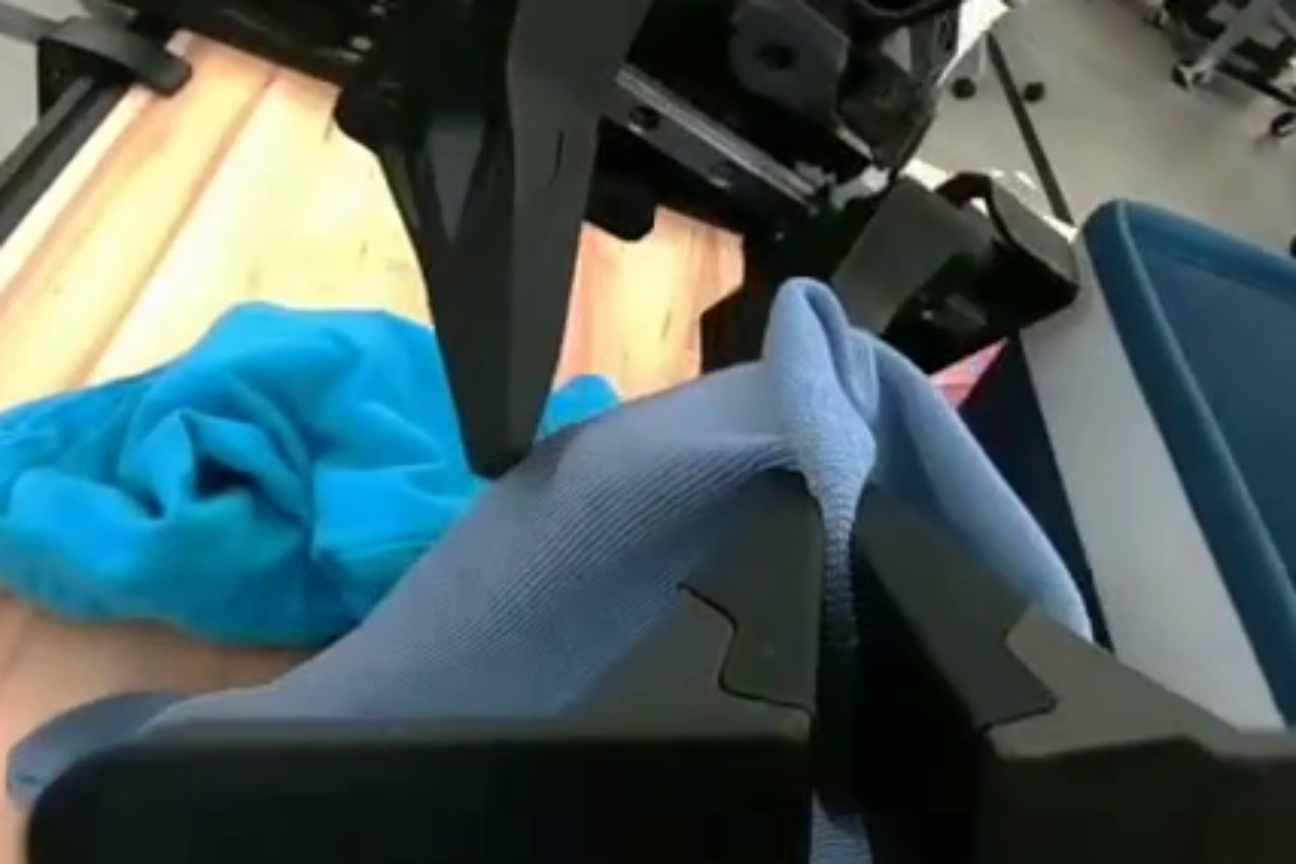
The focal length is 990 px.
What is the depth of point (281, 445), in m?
0.31
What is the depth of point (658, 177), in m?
0.21
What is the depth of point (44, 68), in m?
0.47
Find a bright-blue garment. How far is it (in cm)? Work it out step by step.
Position in the image: (217, 494)
Edge pixels: (166, 366), (292, 643)
Size in the image = √((292 − 166)² + (643 − 366)²) = 304 px
Real size ≈ 9.6 cm
Distance = focal length × real size / size in the image = 990 × 9.6 / 304 = 31.3 cm
